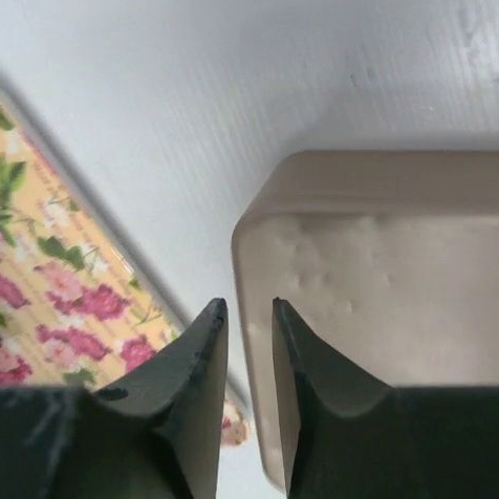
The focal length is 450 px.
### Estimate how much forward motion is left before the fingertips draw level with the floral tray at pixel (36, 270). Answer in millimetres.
104 millimetres ahead.

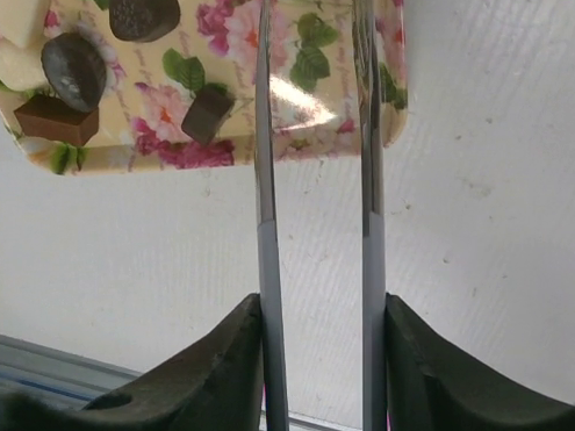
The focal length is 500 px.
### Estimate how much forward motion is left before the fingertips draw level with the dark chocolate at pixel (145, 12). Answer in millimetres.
131 millimetres ahead.

